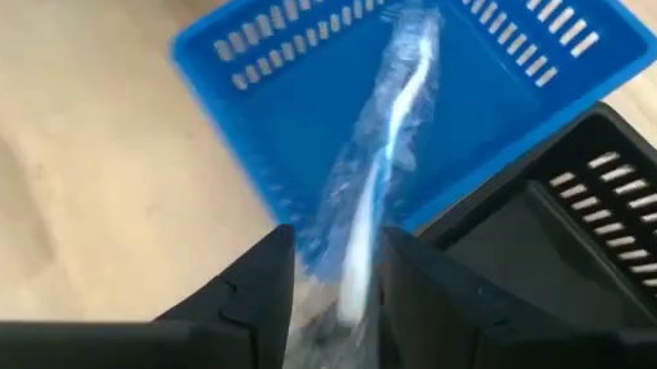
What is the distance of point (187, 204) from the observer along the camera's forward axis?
0.204 metres

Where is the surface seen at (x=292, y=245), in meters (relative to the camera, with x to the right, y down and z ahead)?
(-0.008, 0.014, 0.093)

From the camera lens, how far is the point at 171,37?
22.0cm

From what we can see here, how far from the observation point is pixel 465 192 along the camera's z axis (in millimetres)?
147

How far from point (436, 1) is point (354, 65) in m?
0.056

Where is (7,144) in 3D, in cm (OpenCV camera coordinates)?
(-17.2, -2.1, 21.0)

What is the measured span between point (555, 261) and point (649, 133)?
8.3 centimetres

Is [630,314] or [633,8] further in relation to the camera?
[633,8]

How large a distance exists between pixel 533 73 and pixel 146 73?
0.648 feet

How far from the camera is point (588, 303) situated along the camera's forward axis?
0.625 ft

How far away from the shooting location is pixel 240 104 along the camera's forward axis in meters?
0.208

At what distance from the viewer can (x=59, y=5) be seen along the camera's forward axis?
0.738 feet

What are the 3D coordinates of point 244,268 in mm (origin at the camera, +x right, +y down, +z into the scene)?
(-16, 16, 77)

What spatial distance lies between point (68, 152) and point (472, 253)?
8.20 inches

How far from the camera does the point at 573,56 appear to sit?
0.180 meters

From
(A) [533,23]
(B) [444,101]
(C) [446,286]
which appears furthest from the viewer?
(B) [444,101]

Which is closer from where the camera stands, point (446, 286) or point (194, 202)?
point (446, 286)

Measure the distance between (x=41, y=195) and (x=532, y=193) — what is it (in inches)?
9.56

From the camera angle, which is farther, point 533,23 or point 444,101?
point 444,101

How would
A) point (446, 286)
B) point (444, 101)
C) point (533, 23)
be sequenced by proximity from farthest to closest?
point (444, 101) → point (533, 23) → point (446, 286)

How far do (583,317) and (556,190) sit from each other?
0.056 m

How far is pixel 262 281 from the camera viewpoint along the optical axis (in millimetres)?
72

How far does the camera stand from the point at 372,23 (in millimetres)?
216
